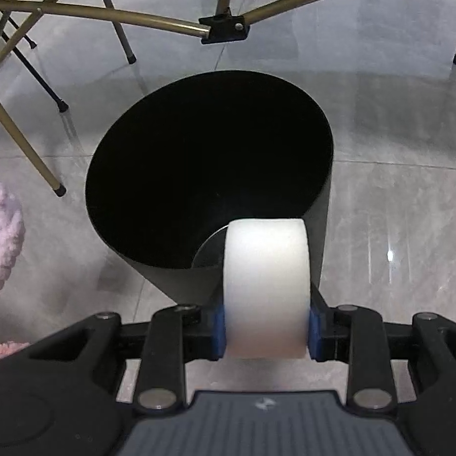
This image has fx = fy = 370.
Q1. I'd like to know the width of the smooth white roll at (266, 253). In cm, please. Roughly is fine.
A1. 3 cm.

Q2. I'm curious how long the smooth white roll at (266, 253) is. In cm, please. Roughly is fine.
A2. 5 cm.

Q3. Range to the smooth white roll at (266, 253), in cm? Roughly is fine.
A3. 12 cm.

